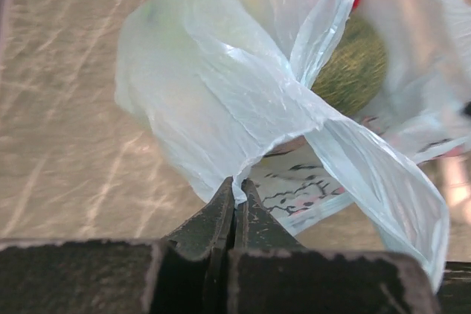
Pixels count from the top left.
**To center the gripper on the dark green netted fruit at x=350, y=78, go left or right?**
For the dark green netted fruit at x=350, y=78, it's right.

